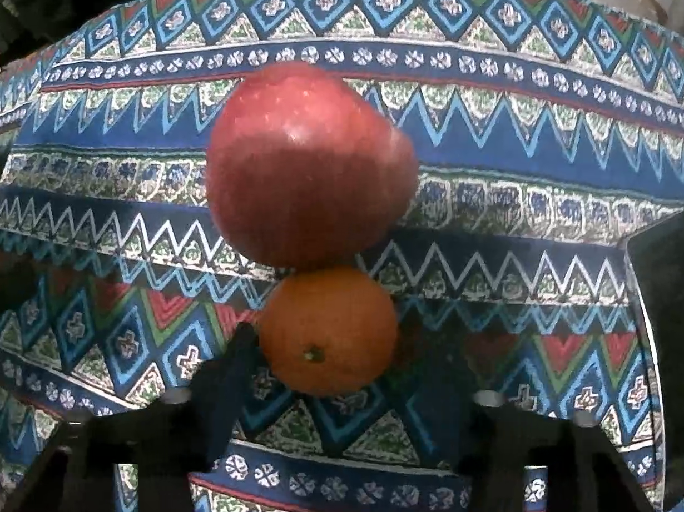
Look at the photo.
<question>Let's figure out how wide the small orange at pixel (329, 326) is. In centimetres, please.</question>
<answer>roughly 4.3 cm</answer>
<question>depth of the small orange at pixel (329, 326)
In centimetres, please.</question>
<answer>roughly 9.5 cm</answer>
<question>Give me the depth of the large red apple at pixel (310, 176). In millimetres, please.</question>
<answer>roughly 84 mm</answer>
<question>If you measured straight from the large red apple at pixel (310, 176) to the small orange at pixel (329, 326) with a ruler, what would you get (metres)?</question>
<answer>roughly 0.042 m</answer>
